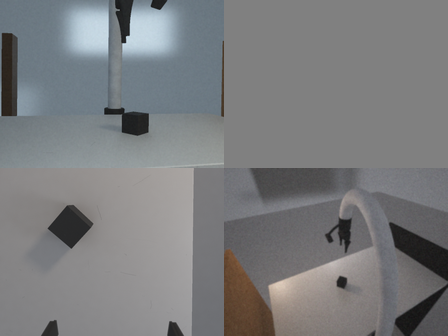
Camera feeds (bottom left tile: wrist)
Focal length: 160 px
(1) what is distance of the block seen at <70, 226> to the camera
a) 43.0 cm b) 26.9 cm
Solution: b
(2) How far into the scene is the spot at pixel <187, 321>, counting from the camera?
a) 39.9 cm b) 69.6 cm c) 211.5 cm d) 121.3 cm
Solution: a
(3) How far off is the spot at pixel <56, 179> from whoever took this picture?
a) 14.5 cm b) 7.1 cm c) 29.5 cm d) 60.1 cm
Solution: c
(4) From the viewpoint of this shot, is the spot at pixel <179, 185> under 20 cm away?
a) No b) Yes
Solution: a
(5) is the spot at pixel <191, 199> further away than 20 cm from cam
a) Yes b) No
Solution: a
